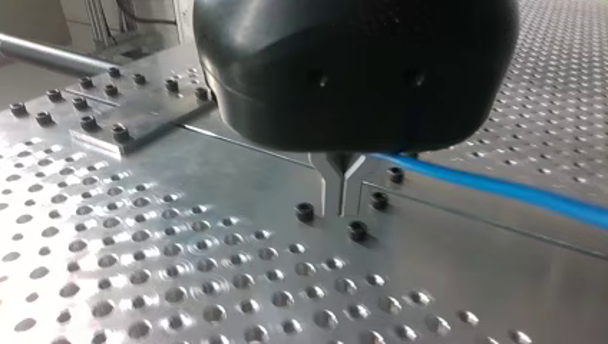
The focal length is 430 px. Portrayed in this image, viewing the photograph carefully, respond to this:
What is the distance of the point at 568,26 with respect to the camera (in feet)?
1.87

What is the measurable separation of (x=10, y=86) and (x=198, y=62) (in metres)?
2.06

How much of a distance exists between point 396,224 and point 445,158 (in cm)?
8.0

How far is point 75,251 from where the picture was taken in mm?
205

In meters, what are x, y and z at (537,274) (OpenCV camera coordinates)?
(0.104, 0.041, 0.200)

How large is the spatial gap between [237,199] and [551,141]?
22.4cm

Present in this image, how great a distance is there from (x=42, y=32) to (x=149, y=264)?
2.73 meters

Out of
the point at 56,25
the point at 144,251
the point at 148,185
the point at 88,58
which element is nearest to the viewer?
the point at 144,251

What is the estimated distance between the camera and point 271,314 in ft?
0.58

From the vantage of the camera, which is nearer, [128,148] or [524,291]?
[524,291]

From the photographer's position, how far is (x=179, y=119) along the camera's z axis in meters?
0.32

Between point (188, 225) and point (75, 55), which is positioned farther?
point (75, 55)

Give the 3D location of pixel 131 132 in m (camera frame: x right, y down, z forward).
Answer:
(-0.119, -0.035, 0.292)

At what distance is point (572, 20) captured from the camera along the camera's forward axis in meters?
0.59

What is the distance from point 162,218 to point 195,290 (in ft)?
0.18

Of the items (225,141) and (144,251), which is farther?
(225,141)

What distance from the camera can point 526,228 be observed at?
22.8cm

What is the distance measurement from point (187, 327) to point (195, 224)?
64mm

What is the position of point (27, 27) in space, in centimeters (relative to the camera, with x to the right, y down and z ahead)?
(-149.3, -83.9, 231.3)

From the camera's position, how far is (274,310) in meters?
0.18

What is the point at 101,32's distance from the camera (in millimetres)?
1970

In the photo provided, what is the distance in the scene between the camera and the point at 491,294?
190mm

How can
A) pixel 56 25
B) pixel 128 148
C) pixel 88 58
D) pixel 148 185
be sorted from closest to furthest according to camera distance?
pixel 148 185 → pixel 128 148 → pixel 88 58 → pixel 56 25
